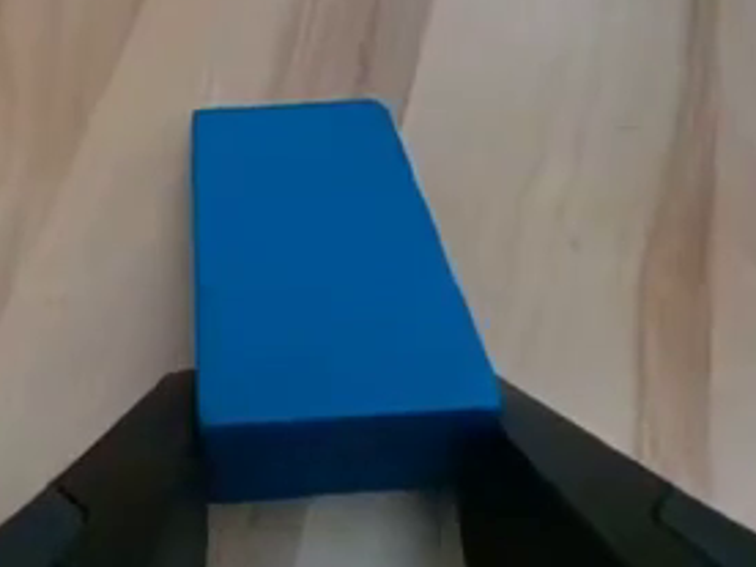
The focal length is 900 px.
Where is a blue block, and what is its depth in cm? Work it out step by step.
Pixel: (343, 373)
Opposite edges: (194, 308), (459, 290)
Apparent size = √((459 − 194)² + (308 − 290)²) = 266 px
True size ≈ 2.9 cm
Distance from the camera = focal length × true size / apparent size = 900 × 2.9 / 266 = 9.8 cm
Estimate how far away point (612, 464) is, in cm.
8.0
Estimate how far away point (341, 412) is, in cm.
8.7
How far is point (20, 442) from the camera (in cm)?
11.1
